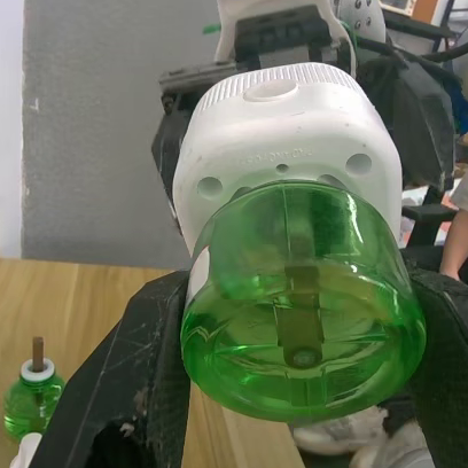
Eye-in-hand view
The camera's distance to the green bottle seen at x=304, y=329 comes out to 7.5 cm.
Edge to edge, the green bottle seen at x=304, y=329 spans 3.8 cm.
